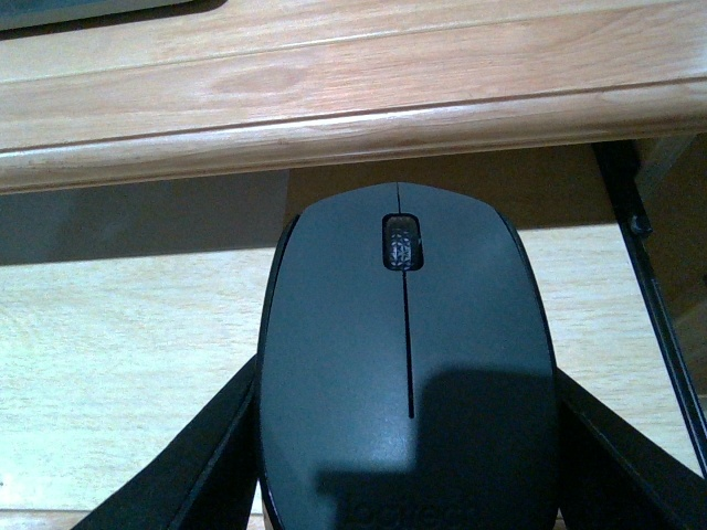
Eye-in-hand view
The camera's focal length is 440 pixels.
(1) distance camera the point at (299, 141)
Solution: approx. 6.2 in
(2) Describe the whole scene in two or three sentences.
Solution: A dark computer mouse is seen from above in front of a pale wooden panel, with black gripper fingers on either side of it. A wooden edge with a rounded front runs across the top of the view, and a black metal rail runs down the right side.
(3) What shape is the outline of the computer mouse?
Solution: It is a rounded, elongated oval.
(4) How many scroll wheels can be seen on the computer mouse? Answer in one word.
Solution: One
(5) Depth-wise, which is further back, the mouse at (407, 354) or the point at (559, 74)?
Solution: the point at (559, 74)
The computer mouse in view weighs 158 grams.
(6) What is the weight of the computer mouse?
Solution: The computer mouse weighs 158 grams.
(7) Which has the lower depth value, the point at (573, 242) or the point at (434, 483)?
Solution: the point at (434, 483)
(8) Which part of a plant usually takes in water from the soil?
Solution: The roots usually take in water from the soil.
